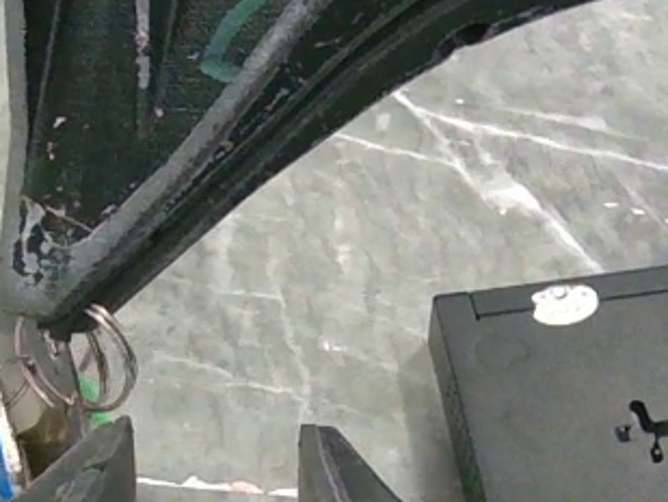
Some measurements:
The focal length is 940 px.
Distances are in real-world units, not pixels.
The estimated distance from pixel x=565, y=423 to pixel x=539, y=483 is 0.019 m.
Pixel x=256, y=459 sits 0.271 m from the camera.
Seen from the camera, pixel x=565, y=423 lies at a depth of 0.249 m.
Of pixel x=202, y=431 and pixel x=539, y=483, the one farther from the camera is pixel x=202, y=431.
A straight line from pixel x=602, y=234 to pixel x=277, y=418 would be 0.123 m long.
For pixel x=150, y=490 versus pixel x=602, y=234, closer to the camera is pixel x=150, y=490.
Judging by eye, pixel x=277, y=418 is 0.279 m from the camera.
